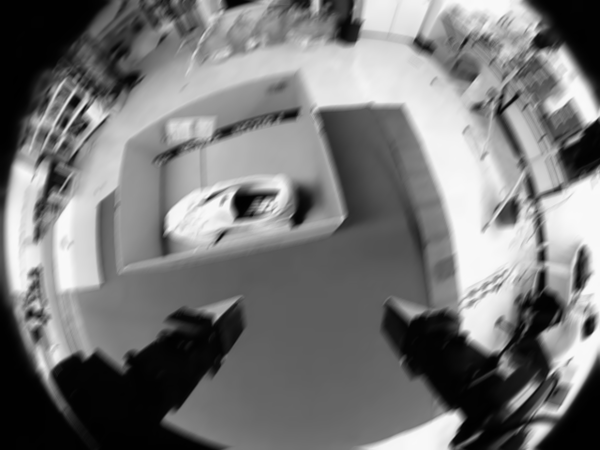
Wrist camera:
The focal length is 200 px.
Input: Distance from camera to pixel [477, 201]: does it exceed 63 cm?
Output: Yes
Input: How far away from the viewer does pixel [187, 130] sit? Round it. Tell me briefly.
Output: 33 cm from the camera.
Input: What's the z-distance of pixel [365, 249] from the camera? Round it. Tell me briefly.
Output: Looks like 38 cm.
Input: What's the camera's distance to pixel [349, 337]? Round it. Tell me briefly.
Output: Close to 36 cm.
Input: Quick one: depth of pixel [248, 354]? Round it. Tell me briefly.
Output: Its depth is about 35 cm.
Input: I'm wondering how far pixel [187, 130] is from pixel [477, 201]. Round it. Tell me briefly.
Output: That's roughly 184 cm.
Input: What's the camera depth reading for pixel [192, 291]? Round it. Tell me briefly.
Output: 37 cm from the camera.
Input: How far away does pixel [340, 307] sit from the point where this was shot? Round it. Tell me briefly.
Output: I'd estimate 37 cm.
